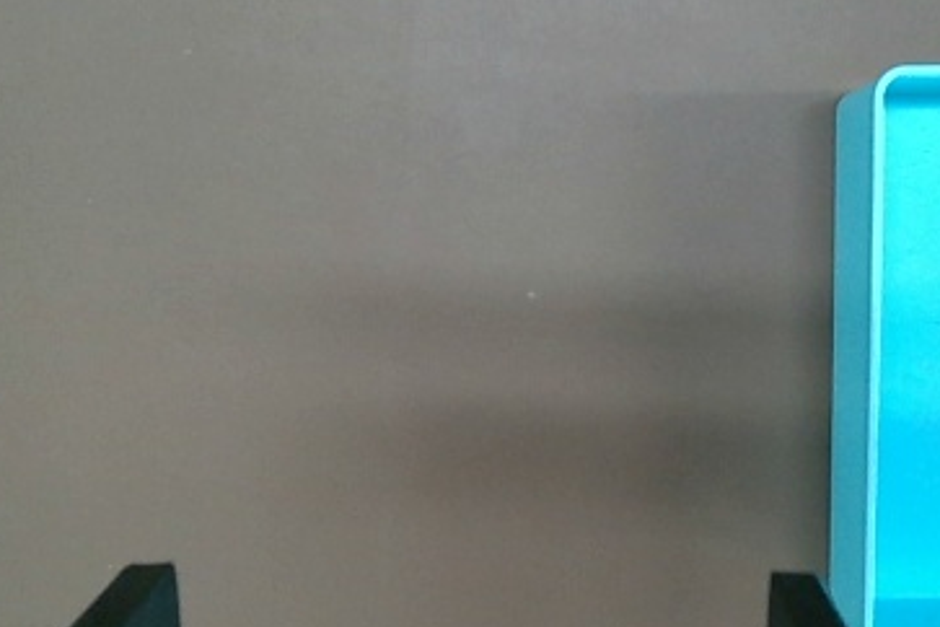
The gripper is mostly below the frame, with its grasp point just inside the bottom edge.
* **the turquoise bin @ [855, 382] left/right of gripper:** Right
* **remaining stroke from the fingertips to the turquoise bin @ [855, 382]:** 13.9 inches
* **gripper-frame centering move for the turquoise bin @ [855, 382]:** Right: 6.8 inches / down: 2.4 inches
